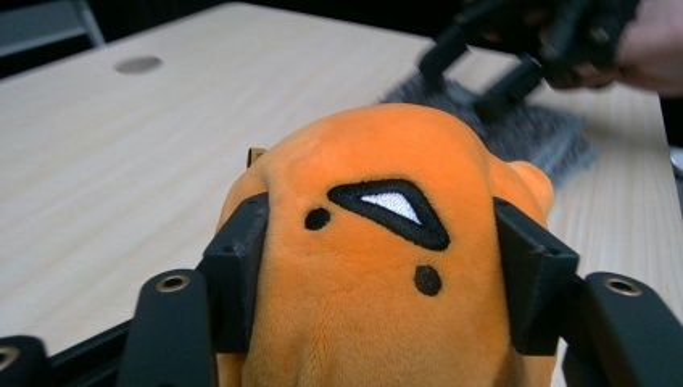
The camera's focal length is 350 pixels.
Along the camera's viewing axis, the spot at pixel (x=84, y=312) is 0.178 meters out.
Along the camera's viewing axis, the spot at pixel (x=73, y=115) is 0.317 meters out.
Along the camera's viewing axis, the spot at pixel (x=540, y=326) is 0.072 meters out.
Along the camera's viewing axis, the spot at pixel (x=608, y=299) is 0.062 meters out.
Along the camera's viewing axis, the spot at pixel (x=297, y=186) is 0.086 meters out.
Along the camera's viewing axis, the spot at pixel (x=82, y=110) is 0.324 meters out.
